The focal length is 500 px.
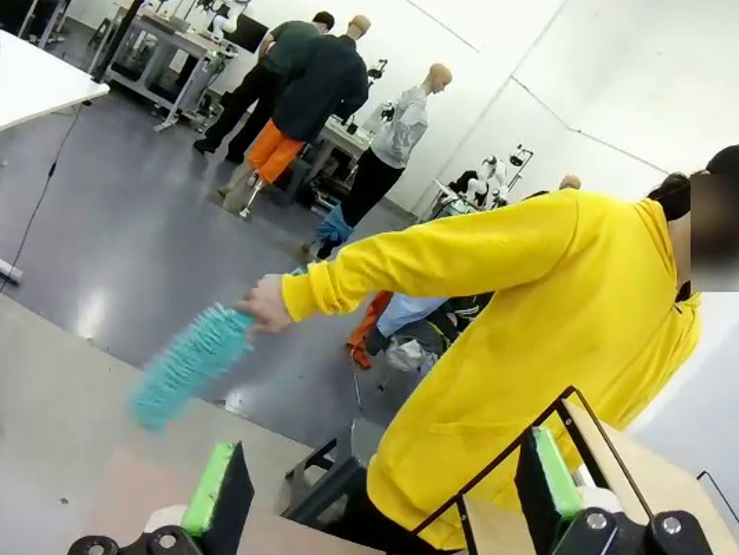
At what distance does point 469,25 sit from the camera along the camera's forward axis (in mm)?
5105

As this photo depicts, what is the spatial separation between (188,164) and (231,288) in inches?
61.46

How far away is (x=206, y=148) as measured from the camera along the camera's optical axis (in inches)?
156.98

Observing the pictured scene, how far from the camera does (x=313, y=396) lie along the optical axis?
7.703ft

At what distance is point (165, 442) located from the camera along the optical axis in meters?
1.600

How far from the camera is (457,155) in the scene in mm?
5767

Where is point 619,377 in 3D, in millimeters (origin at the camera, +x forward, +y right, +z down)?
(650, 360, 139)

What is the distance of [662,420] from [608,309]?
1709mm

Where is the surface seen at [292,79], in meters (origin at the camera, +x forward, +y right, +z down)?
(3.193, -0.507, -1.344)

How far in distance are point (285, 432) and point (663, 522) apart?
6.776ft

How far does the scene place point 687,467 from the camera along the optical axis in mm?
2041

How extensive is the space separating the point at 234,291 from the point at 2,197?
4.479 feet

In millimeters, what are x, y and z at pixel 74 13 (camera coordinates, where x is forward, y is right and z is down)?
(4406, -3279, -3038)

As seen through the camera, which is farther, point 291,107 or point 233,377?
point 291,107

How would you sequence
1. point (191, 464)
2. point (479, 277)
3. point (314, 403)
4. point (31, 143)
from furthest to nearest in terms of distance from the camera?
point (31, 143) > point (314, 403) > point (191, 464) > point (479, 277)

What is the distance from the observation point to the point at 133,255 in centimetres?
235.3

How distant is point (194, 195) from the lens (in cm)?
329.6

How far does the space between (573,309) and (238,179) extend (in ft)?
10.023

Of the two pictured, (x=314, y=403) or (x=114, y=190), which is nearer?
(x=314, y=403)

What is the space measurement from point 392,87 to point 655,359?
17.222ft

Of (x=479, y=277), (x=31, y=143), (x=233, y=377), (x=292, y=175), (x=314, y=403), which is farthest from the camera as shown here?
(x=292, y=175)

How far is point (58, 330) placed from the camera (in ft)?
5.449

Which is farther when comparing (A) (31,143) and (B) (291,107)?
(B) (291,107)
